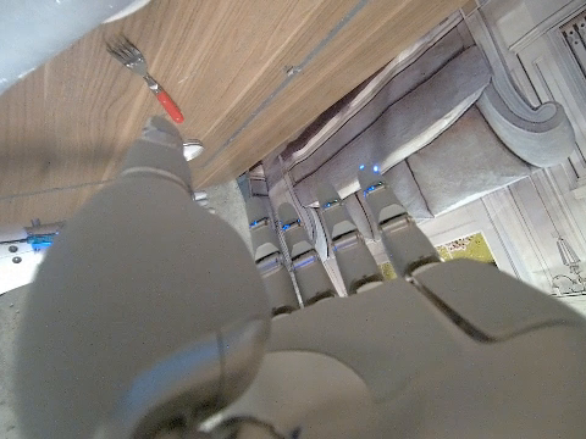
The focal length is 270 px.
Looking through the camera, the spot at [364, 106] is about 717 mm away.
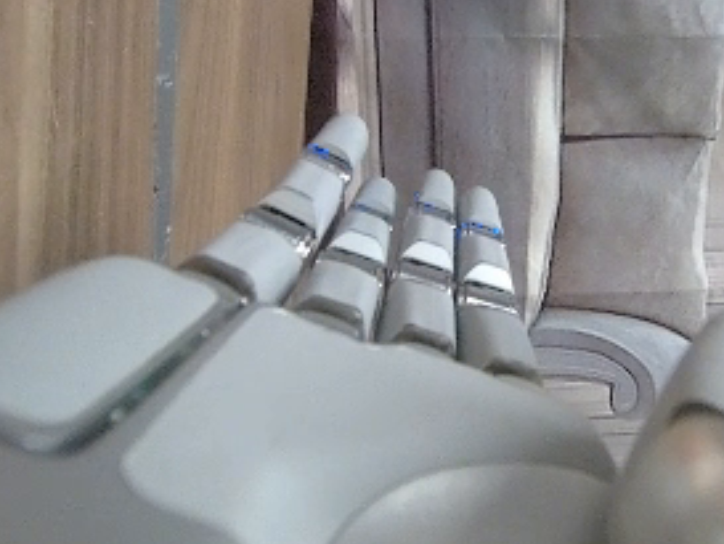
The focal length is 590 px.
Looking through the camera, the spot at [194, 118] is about 324 mm away.
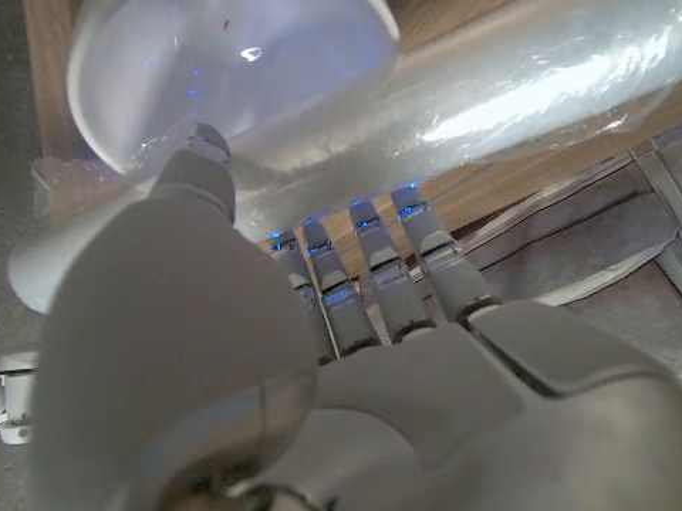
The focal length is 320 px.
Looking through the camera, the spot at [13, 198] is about 663 mm away.
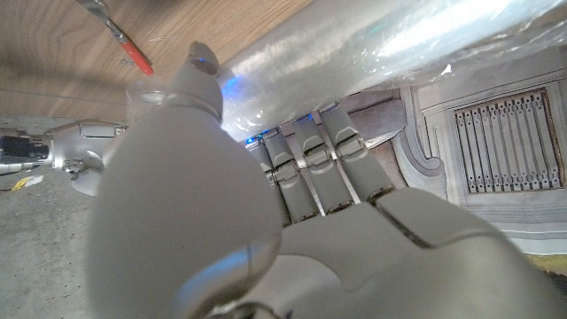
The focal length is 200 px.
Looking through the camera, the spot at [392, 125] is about 525 mm away.
